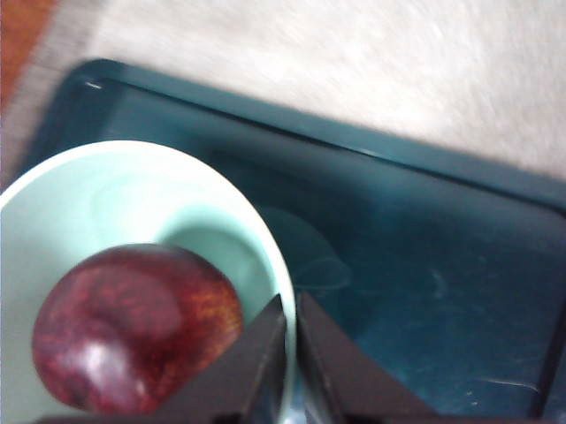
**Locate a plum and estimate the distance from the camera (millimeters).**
(x=137, y=328), 120 millimetres

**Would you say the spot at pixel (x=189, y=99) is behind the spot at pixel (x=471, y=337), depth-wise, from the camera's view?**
yep

